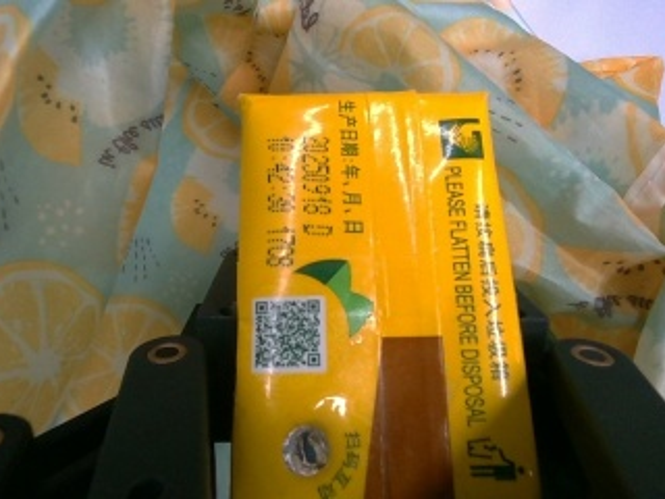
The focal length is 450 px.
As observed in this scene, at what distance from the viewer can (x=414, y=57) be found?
116 millimetres

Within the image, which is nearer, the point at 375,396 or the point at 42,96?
the point at 375,396

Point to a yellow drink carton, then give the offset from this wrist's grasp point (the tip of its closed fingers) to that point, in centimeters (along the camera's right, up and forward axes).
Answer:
(381, 281), offset (0.3, 0.3, -4.4)

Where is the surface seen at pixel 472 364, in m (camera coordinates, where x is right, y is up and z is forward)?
(0.021, -0.017, 0.068)

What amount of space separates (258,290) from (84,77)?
0.261 ft

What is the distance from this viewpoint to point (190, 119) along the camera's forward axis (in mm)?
178

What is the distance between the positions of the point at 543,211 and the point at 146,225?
0.135 m

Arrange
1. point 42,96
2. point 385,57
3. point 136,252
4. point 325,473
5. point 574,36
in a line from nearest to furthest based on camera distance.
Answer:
1. point 325,473
2. point 42,96
3. point 385,57
4. point 136,252
5. point 574,36

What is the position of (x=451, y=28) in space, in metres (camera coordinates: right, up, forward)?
(0.035, 0.065, 0.134)

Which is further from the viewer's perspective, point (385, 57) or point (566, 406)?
point (385, 57)

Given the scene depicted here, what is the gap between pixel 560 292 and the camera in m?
0.120

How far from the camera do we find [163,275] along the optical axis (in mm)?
164

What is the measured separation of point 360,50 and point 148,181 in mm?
67

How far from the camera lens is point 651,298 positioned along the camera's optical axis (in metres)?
0.114

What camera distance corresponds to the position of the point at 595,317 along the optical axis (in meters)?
0.119

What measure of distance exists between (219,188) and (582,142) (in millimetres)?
120

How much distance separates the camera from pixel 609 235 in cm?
11.1

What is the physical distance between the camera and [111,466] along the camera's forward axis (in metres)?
0.048
